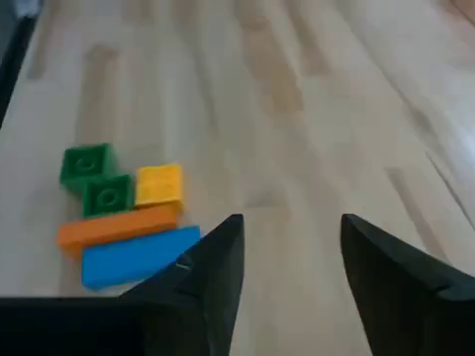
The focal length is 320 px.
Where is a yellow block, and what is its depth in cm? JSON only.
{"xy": [159, 179], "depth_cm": 22.9}
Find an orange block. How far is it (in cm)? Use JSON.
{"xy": [127, 225], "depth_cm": 20.6}
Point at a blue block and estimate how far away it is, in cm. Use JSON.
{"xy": [120, 262], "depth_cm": 19.9}
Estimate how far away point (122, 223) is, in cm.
20.6
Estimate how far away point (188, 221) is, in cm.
23.4
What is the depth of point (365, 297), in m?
0.09
